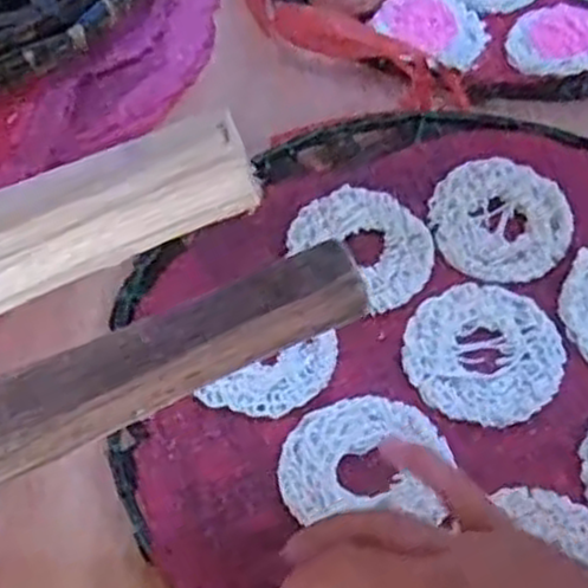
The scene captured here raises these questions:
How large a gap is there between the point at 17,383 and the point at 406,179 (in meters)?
0.342

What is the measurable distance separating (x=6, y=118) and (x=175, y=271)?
0.154 metres

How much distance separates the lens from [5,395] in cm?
21.9

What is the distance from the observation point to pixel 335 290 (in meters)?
0.209

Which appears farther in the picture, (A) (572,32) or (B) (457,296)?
(A) (572,32)

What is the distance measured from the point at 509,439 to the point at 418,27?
294 millimetres

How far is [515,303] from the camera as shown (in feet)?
1.553

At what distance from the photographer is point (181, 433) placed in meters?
0.435

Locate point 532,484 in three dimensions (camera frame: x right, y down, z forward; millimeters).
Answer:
(113, 90, 416)

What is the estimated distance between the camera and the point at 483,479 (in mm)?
421

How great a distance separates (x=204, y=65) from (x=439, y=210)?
7.54 inches

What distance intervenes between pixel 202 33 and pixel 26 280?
1.519 ft

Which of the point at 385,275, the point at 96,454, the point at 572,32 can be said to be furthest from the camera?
the point at 572,32

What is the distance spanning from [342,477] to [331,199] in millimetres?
168

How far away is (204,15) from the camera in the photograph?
61.9 centimetres

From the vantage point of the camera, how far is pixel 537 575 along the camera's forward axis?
29.5 centimetres

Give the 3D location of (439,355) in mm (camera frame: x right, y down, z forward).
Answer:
(74, 32, 454)

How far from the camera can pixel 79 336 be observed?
0.460 metres

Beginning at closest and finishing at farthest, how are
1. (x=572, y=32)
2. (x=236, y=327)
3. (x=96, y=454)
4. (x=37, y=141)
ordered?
(x=236, y=327), (x=96, y=454), (x=37, y=141), (x=572, y=32)

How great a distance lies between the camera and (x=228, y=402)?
1.445 ft

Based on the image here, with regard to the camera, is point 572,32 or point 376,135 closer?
point 376,135

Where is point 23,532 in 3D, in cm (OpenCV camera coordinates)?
(-12.6, 11.1, 40.7)
